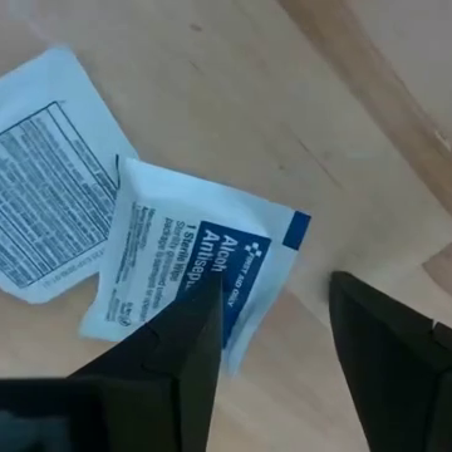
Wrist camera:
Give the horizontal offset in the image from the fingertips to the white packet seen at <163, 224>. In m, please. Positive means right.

-0.030

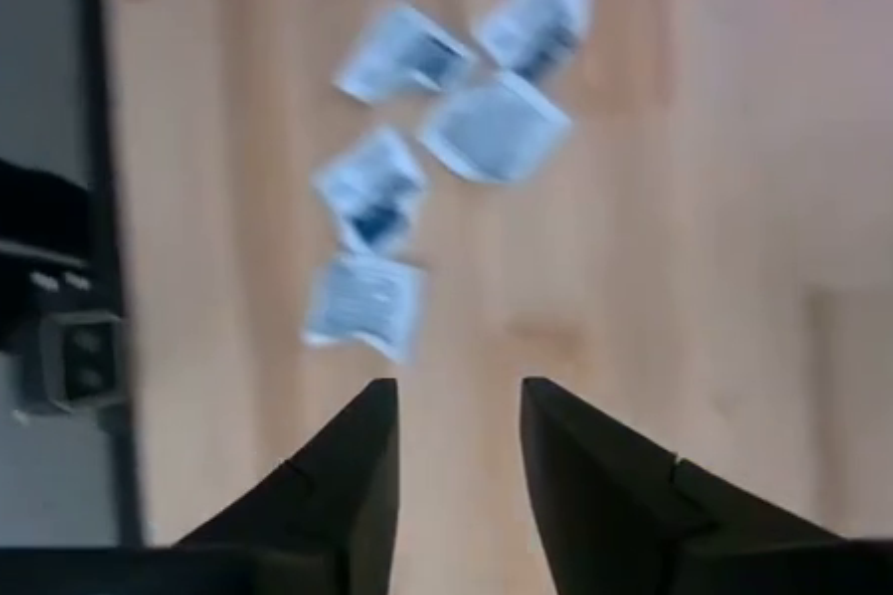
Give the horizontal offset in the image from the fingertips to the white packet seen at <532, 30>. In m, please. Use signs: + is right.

+0.041

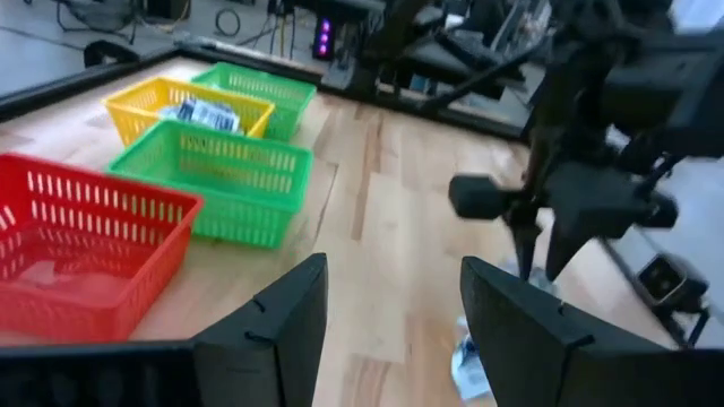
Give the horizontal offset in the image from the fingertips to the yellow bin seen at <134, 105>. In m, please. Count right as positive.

-0.285

